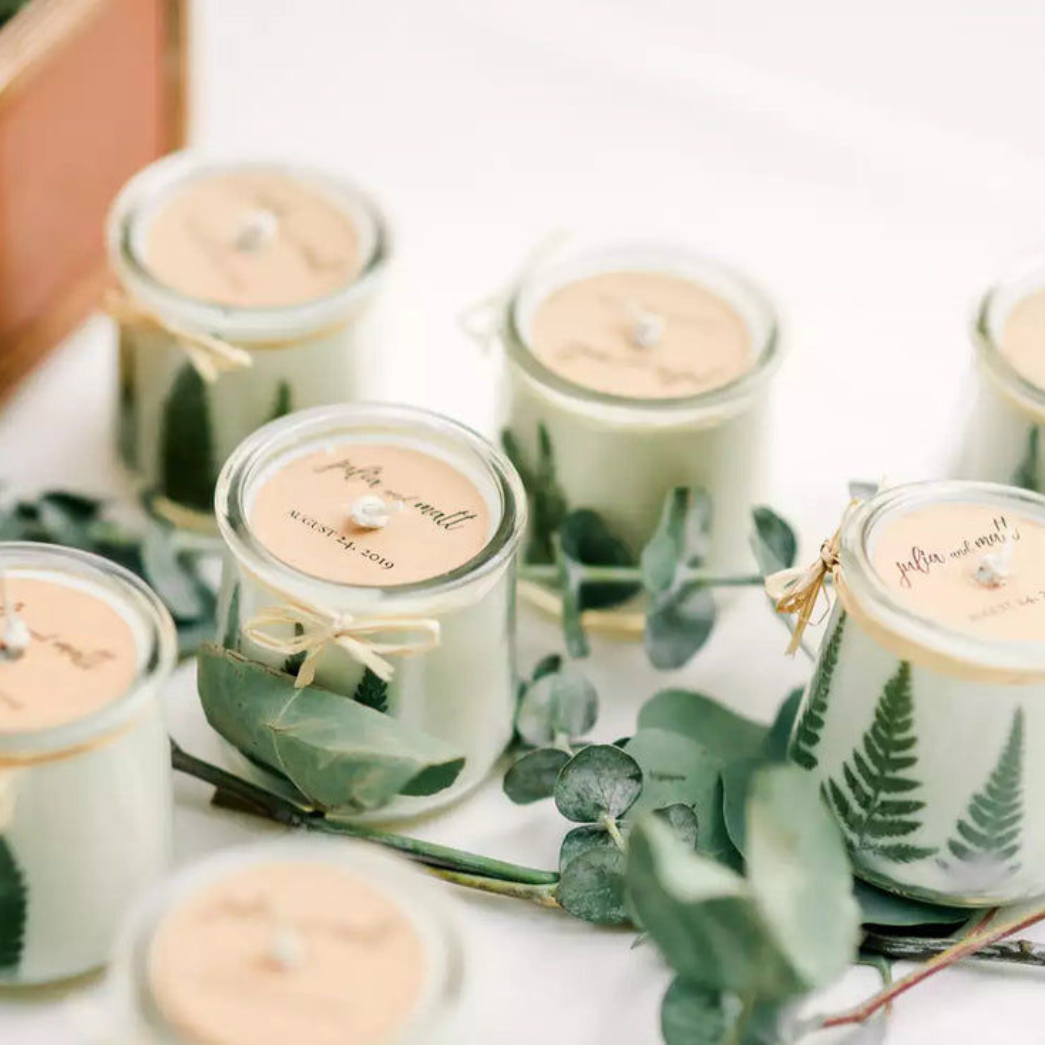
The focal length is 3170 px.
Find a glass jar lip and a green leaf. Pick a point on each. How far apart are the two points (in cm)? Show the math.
Glass jar lip: pixel (16, 560), depth ≈ 69.2 cm
Green leaf: pixel (319, 736), depth ≈ 68.9 cm
Difference in the image plane ≈ 7.7 cm
Depth difference = 69.2 − 68.9 = 0.3 cm
Distance = √(difference in the image plane² + depth difference²) = √(7.7² + 0.3²) = 7.7 cm
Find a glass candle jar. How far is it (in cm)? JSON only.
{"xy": [12, 760], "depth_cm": 64.5}
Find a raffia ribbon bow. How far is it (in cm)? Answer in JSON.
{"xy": [339, 637], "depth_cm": 68.6}
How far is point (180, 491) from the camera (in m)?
0.810
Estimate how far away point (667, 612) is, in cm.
75.5
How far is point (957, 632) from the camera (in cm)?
67.0
